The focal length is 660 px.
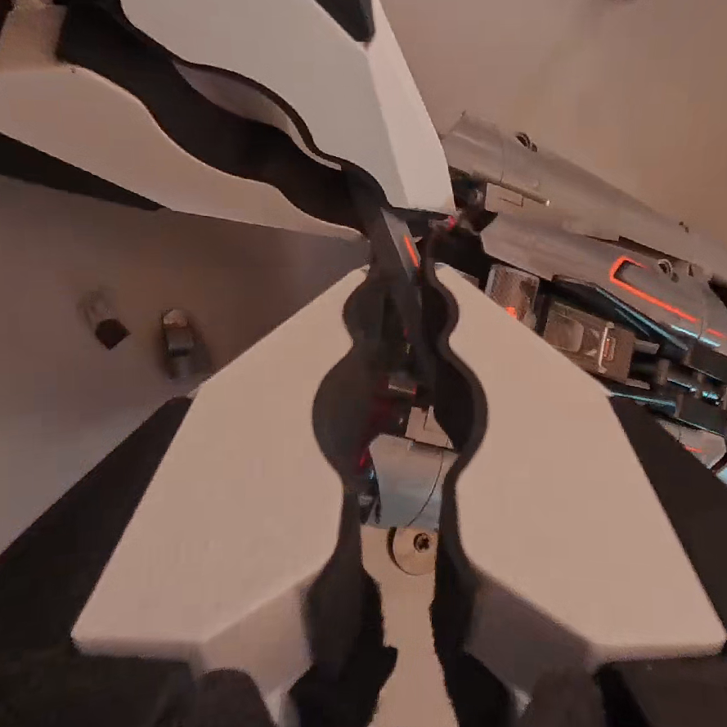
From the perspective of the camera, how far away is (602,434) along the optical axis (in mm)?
87

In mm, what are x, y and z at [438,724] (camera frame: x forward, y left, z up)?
(249, -29, -133)

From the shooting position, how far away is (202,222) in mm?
216

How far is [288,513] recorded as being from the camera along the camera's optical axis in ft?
0.256

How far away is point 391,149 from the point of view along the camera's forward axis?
0.131 meters

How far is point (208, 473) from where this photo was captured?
8.4 cm

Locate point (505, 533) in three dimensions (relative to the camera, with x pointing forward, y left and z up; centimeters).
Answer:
(7.5, -1.6, -1.9)

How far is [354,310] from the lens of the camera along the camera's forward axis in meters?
0.116

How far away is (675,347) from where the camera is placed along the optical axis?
0.185 m

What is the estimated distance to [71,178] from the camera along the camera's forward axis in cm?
13.5

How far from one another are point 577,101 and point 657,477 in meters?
0.231

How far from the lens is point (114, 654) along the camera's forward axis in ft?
0.215

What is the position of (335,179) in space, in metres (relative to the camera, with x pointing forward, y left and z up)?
(0.153, 0.006, 0.044)
